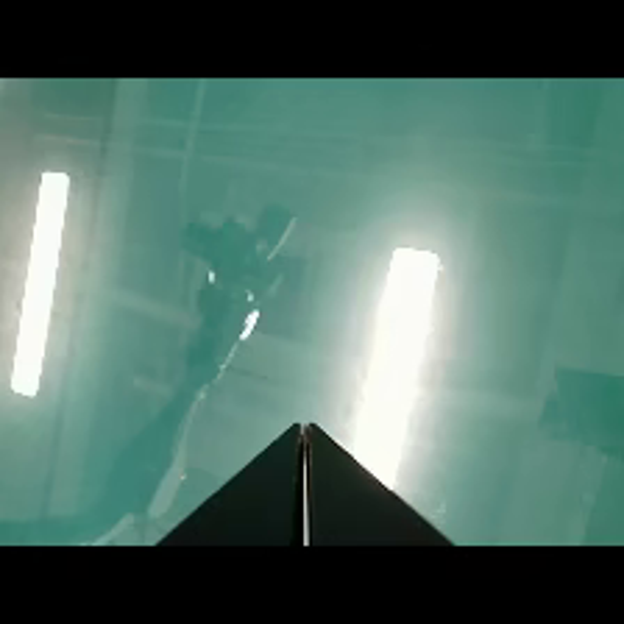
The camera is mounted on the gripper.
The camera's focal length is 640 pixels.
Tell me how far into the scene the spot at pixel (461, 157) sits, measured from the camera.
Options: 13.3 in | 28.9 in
13.3 in
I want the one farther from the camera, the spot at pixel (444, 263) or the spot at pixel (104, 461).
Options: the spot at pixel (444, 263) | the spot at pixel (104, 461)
the spot at pixel (104, 461)
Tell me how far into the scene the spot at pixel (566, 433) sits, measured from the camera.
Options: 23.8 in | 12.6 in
12.6 in
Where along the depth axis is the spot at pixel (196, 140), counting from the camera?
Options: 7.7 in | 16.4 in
16.4 in
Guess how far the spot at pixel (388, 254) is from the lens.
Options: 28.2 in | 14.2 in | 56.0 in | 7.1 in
14.2 in
